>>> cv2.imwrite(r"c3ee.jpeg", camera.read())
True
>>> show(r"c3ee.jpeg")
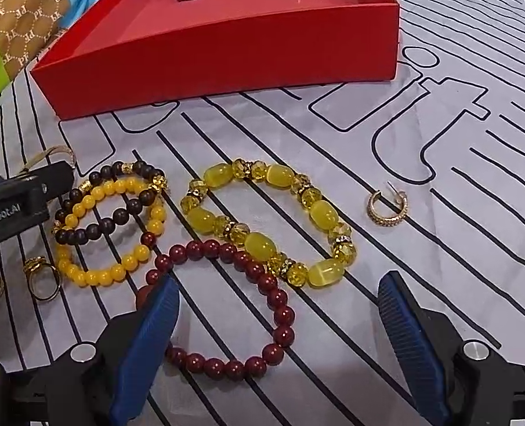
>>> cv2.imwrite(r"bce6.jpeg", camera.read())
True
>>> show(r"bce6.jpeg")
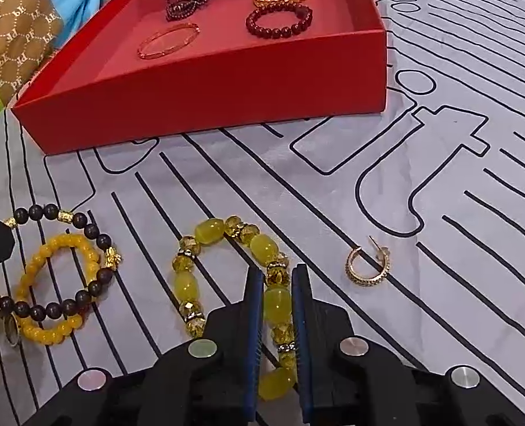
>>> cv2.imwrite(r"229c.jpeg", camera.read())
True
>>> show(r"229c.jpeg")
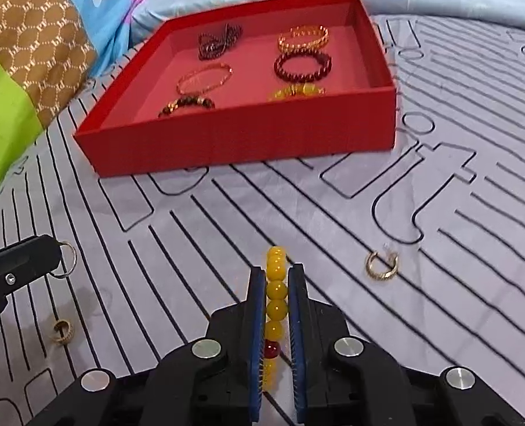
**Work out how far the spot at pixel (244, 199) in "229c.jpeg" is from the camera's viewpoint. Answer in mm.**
238

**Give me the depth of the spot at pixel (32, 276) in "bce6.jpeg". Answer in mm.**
174

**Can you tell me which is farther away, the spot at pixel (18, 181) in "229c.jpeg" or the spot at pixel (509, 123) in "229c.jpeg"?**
spot at pixel (18, 181) in "229c.jpeg"

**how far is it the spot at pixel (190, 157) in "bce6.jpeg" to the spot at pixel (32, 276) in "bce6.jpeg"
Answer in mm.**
117

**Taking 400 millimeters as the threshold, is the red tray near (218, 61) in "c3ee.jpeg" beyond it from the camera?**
no

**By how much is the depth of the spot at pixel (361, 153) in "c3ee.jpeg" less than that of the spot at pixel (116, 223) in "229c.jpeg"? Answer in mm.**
82

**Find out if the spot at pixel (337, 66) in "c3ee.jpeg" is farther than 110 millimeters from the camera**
yes

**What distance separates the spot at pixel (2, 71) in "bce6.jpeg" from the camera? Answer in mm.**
322

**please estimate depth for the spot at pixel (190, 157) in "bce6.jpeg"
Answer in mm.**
197

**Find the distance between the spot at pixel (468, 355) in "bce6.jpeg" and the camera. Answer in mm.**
109

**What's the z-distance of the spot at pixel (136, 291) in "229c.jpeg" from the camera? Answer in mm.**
212

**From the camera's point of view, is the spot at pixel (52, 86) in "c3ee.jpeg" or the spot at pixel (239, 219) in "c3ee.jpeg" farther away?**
spot at pixel (52, 86) in "c3ee.jpeg"

